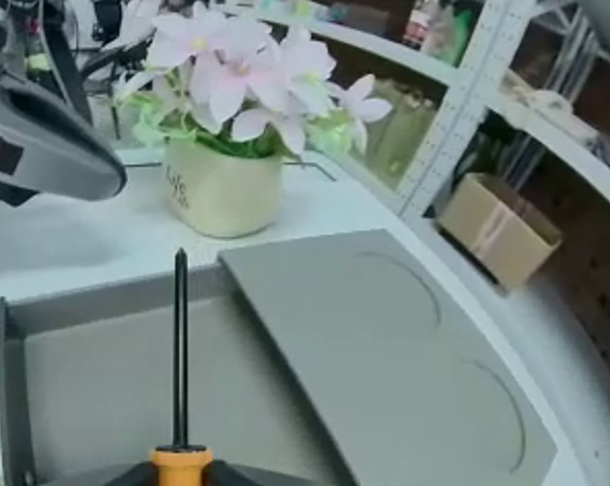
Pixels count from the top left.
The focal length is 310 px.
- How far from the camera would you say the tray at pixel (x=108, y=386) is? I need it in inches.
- Roughly 5.5 inches
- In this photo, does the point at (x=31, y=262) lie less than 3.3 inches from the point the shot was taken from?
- No
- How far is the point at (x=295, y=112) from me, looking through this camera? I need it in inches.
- Roughly 8.6 inches
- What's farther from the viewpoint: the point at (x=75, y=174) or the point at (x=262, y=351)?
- The point at (x=262, y=351)
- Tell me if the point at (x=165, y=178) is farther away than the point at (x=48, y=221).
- Yes
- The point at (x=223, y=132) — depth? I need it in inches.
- Roughly 9.8 inches
